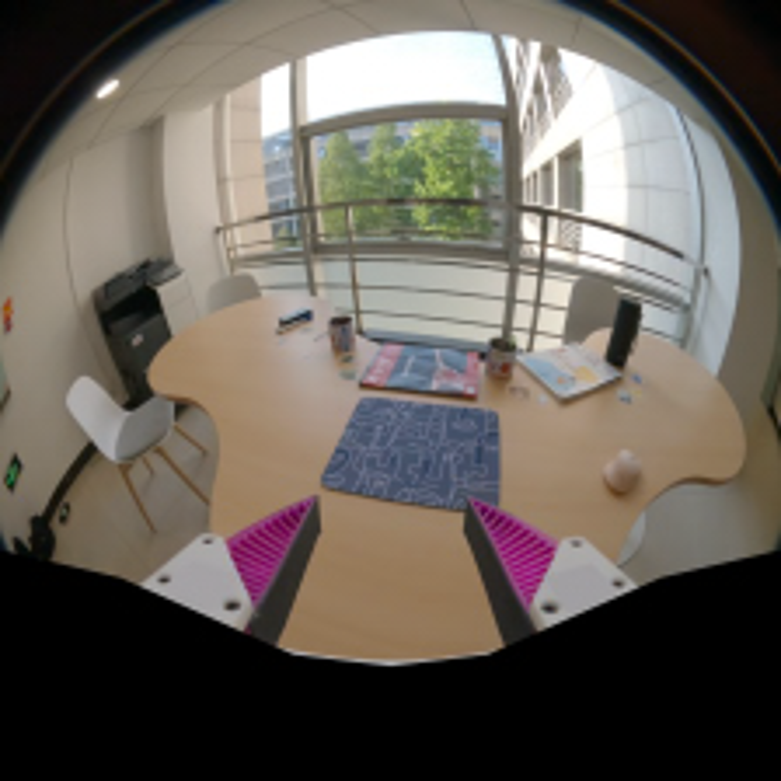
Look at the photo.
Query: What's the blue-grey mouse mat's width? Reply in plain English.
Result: The blue-grey mouse mat measures 29.8 cm across.
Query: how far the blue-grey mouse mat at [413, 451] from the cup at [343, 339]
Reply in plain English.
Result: Measured in 3D, the distance from the blue-grey mouse mat to the cup is 43.0 cm.
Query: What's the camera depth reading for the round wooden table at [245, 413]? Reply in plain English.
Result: The camera sees the round wooden table at a depth of 67.0 cm.
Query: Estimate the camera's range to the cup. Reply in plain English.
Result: The distance from the camera to the cup is 85.0 cm.
